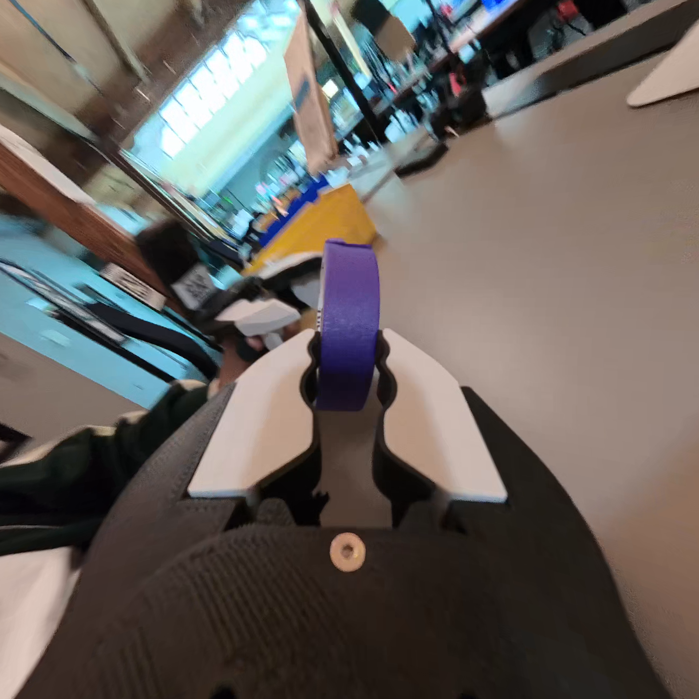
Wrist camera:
measured depth of the point at (6,302) ... 3.26 metres
depth gap the point at (298,64) vs the point at (23,612) ... 0.88 metres
the point at (375,59) observed depth ... 3.10 metres
the point at (347,26) camera depth ... 4.77 metres
the point at (439,301) depth from viewpoint ... 0.30 metres
